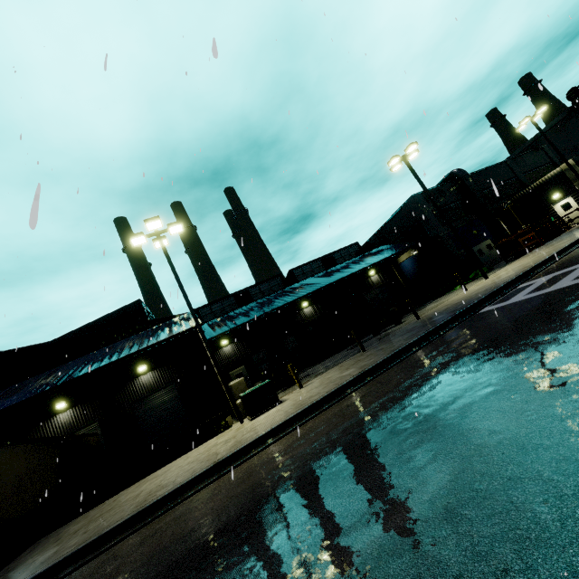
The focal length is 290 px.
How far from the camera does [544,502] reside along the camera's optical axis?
87.6 inches

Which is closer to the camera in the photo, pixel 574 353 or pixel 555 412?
pixel 555 412

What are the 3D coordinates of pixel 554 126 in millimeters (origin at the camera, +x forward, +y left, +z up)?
(51406, -46989, 28996)

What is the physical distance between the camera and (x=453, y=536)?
234 centimetres

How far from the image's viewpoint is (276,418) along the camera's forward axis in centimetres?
948

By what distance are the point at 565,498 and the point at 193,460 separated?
34.1 ft

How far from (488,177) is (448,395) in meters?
38.3

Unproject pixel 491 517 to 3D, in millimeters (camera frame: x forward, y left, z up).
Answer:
(2326, -1625, -1835)

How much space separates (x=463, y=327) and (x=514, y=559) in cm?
884

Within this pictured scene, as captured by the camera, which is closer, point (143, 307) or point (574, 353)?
point (574, 353)

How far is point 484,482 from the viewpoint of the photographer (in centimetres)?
272

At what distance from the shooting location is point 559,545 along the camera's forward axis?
1.88m

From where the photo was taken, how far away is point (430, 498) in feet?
9.43

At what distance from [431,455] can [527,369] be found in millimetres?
2252

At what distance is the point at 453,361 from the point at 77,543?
33.2 ft

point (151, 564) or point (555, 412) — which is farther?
point (151, 564)

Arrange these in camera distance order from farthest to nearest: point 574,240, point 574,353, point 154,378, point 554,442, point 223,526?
1. point 154,378
2. point 574,240
3. point 223,526
4. point 574,353
5. point 554,442

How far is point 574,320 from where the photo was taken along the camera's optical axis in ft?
17.5

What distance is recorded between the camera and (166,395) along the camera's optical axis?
20.3m

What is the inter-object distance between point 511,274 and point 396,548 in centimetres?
1553

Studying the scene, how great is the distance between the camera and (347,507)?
3.42 m

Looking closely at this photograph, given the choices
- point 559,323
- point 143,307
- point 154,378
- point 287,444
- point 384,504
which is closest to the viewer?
point 384,504

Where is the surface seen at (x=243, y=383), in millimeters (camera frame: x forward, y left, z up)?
(16594, 2619, -5367)
